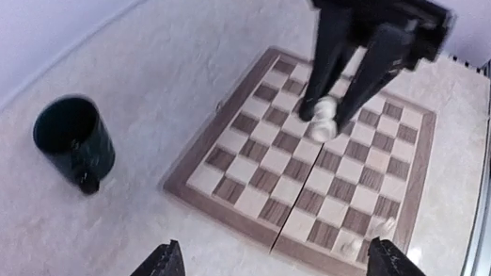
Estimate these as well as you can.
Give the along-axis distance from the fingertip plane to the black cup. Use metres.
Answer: 0.261
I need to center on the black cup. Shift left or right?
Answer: left
